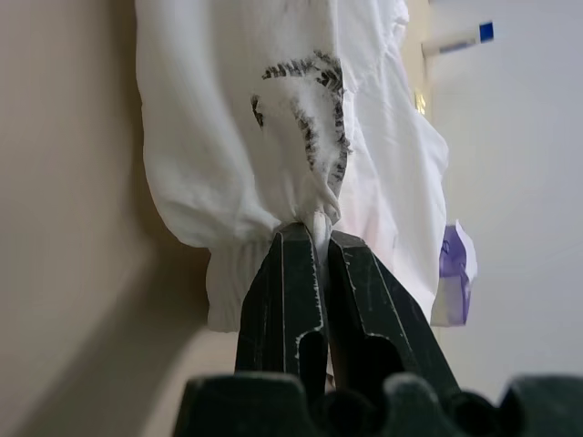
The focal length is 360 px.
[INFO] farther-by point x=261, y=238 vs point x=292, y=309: 3.2 cm
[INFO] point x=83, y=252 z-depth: 8.3 cm
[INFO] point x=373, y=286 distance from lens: 6.8 cm
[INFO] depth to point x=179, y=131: 8.7 cm
